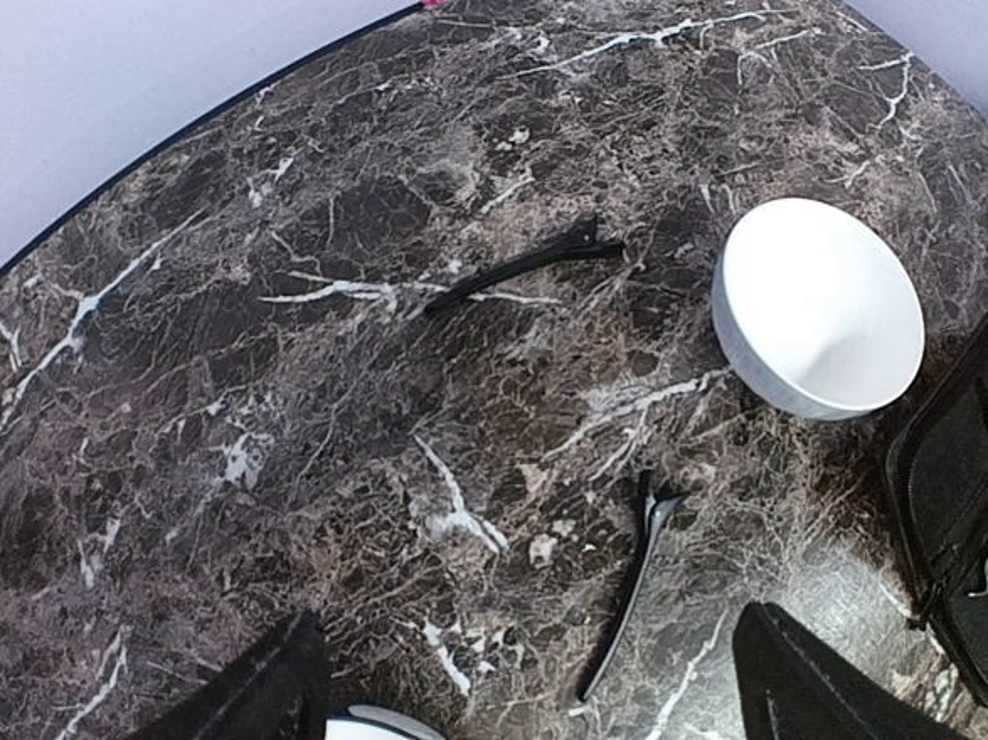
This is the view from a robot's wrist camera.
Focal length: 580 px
**To get the bowl located at [813, 298] more centred, should the arm rotate the camera a bit left?**
no

**To slide the bowl located at [813, 298] away from the centre of the photo, which side of it should I push, right or left?**
left

**If you had to point to where the black case located at [975, 463] is, would you point left or right of centre?**
right

